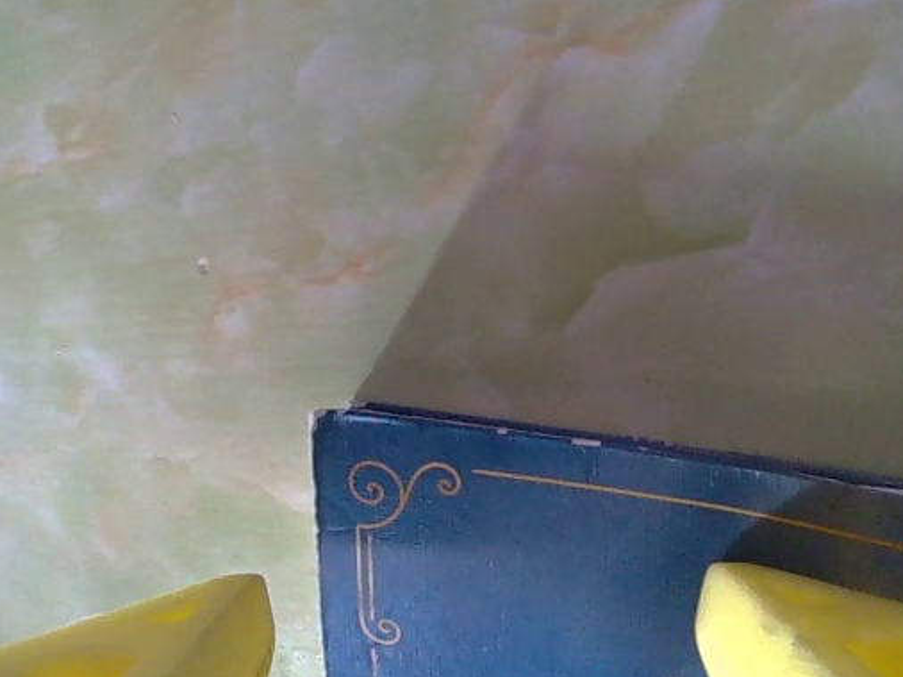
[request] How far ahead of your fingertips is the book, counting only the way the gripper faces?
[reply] About 9 mm.
